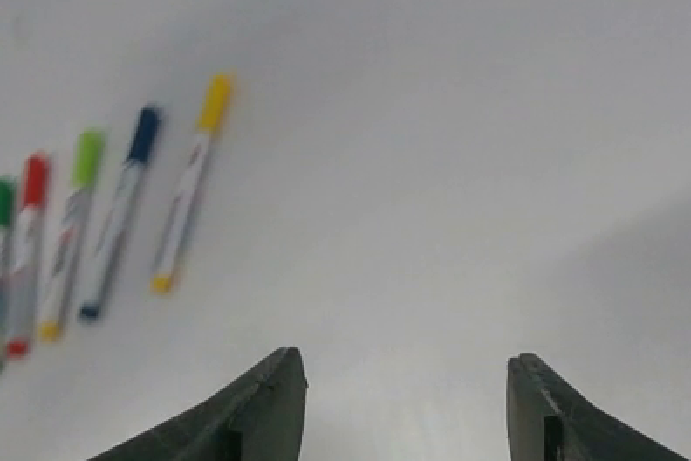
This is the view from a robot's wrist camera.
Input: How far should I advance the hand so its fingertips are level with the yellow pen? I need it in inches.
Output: 7.8
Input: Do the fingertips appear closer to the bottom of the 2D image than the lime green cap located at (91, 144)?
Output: yes
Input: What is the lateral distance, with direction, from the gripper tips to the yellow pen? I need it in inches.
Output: left: 5.6
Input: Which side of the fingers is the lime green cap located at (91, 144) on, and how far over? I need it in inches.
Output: left: 8.6
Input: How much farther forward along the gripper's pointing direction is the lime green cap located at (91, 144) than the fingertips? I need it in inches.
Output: 10.5
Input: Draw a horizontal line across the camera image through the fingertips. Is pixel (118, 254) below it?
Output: no
